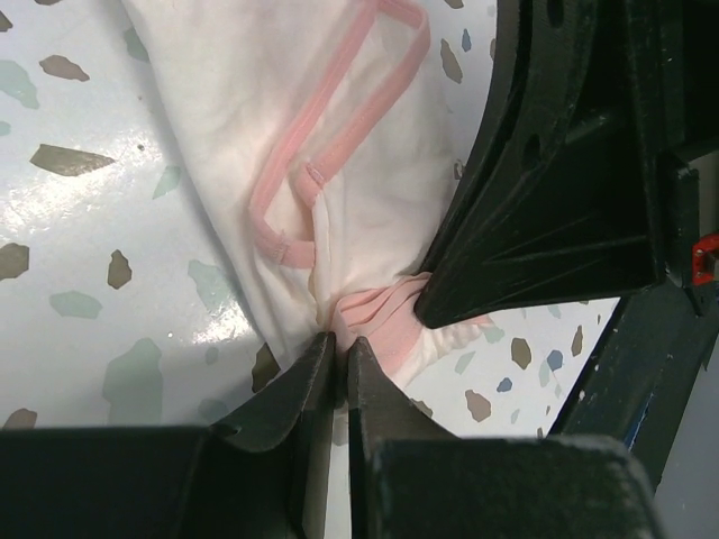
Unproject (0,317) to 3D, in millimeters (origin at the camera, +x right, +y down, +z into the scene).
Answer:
(-89, 11, 105)

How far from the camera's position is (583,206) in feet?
0.42

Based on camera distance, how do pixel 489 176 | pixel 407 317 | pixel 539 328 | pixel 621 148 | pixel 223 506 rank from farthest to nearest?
pixel 539 328
pixel 407 317
pixel 489 176
pixel 621 148
pixel 223 506

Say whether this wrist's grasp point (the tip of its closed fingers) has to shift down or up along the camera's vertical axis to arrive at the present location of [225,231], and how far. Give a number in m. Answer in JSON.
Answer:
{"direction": "up", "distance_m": 0.037}

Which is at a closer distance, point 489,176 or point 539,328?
point 489,176

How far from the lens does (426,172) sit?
0.16 meters

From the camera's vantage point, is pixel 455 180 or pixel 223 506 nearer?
pixel 223 506

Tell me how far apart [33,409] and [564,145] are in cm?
14.8

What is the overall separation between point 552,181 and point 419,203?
50 mm

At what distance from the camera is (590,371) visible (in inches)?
10.48

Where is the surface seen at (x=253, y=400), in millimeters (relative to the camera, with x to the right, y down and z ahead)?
(-23, 26, 90)

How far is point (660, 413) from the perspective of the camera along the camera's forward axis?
309 millimetres

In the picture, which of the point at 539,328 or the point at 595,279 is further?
the point at 539,328

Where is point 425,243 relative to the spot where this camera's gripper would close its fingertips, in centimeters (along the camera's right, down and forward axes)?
(3.0, -3.5, 1.3)

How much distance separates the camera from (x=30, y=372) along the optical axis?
10.8cm

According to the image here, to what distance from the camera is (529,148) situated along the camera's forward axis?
114 millimetres

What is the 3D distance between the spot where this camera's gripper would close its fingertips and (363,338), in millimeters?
12

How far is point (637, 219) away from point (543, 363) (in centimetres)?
13.2

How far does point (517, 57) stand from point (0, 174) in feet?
0.44

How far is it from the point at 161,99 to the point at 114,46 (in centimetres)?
1.7

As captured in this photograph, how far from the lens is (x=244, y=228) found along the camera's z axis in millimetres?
131

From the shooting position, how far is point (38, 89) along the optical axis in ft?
0.37

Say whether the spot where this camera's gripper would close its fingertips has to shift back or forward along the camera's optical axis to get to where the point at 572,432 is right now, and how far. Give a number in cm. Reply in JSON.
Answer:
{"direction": "forward", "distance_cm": 10.0}

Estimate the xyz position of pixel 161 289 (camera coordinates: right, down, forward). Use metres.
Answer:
(-0.060, 0.005, 0.127)

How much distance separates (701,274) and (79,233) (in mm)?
170

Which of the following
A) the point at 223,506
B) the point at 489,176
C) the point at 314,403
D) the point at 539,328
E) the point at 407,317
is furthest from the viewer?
the point at 539,328

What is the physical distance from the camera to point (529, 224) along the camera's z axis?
0.438 ft
